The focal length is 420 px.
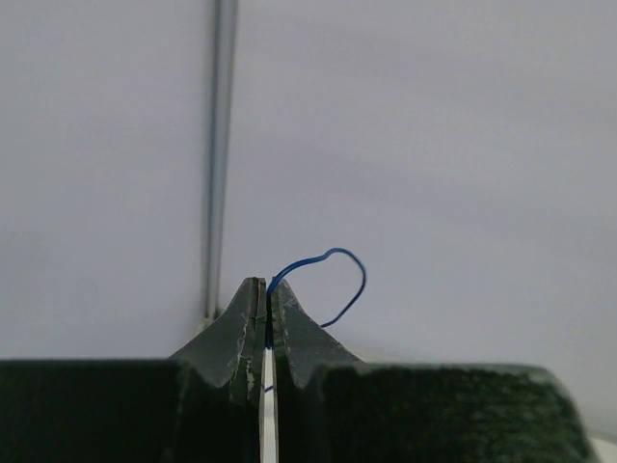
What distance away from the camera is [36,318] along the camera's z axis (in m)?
0.342

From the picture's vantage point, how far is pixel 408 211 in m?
0.610

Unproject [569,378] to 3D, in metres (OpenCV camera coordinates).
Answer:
(0.450, 0.255, 0.754)

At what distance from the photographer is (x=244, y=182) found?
2.104ft

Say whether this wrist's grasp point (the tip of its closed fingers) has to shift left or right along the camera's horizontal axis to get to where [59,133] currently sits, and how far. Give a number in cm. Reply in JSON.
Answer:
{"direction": "left", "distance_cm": 17.6}

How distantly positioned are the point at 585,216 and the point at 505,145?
14.7 cm

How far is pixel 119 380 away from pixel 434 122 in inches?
21.26

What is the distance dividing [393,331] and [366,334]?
5.2 cm

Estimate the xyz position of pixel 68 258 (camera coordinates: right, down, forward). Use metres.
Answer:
(-0.218, 0.025, 0.362)

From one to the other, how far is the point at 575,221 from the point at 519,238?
0.068 meters

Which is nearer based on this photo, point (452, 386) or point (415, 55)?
point (452, 386)

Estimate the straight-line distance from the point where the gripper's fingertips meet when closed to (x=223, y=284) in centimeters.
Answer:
68.8

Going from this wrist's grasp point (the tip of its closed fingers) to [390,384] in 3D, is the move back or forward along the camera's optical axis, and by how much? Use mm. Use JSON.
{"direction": "back", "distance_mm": 116}

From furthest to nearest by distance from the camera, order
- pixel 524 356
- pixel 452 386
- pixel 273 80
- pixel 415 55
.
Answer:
1. pixel 524 356
2. pixel 273 80
3. pixel 415 55
4. pixel 452 386

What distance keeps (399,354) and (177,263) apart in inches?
18.19

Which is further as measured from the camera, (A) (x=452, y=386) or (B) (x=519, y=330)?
(B) (x=519, y=330)

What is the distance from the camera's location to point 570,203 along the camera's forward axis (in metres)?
0.551

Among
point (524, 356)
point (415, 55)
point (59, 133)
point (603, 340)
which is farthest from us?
point (524, 356)

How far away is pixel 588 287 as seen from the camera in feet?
2.046

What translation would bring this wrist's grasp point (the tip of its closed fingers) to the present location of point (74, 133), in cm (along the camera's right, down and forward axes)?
(-17.3, -9.8, 17.0)

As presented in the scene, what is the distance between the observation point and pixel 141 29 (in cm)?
35.5

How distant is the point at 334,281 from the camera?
735mm

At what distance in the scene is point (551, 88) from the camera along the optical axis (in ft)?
1.556

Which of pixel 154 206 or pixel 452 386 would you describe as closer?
pixel 452 386

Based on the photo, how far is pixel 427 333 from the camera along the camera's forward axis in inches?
30.07

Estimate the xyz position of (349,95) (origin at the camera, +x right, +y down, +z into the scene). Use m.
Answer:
(0.049, -0.169, 0.525)

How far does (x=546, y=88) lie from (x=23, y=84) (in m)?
0.498
